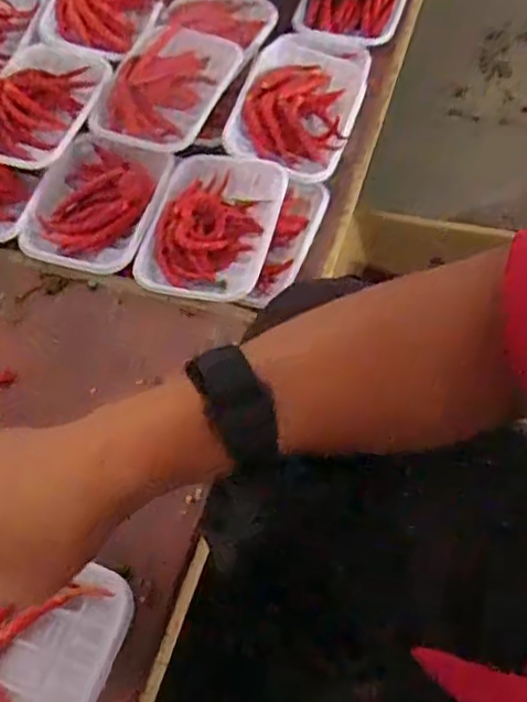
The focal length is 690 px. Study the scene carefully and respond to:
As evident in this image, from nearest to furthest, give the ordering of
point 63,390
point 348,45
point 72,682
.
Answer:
1. point 72,682
2. point 63,390
3. point 348,45

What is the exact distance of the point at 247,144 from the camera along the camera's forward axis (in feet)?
1.943

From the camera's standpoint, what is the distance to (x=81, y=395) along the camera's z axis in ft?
1.544

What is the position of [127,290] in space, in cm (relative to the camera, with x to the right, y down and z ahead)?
(-10.3, -4.5, 52.1)

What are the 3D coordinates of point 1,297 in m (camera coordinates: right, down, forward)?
(-0.201, -0.041, 0.522)

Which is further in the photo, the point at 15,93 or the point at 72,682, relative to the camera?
the point at 15,93

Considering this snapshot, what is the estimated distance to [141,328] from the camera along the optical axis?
1.632ft

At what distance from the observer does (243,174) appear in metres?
0.575

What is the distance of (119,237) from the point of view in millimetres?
550

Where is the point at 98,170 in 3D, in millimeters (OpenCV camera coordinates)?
(-137, -148, 582)

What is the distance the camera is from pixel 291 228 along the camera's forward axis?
58.3cm

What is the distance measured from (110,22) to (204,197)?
0.224 meters

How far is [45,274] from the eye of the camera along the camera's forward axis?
1.733ft

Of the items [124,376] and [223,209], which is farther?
[223,209]

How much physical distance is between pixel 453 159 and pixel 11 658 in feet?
3.741

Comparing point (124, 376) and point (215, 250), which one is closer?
point (124, 376)

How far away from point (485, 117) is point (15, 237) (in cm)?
83.2

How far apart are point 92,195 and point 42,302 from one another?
98mm

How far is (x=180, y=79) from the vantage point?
0.611m

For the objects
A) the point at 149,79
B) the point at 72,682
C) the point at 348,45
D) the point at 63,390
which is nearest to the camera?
the point at 72,682

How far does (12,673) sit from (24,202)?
1.203ft

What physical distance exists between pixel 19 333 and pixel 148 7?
34.9 cm

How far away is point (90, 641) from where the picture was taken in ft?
1.248
